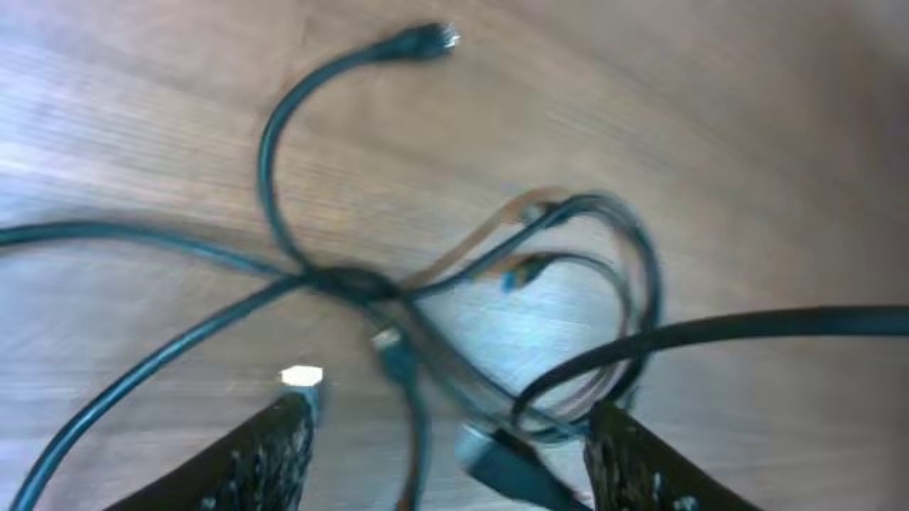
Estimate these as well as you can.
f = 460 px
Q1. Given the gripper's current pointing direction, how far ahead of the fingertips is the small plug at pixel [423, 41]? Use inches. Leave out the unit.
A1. 7.4

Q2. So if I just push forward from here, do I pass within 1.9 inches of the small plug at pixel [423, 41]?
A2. no

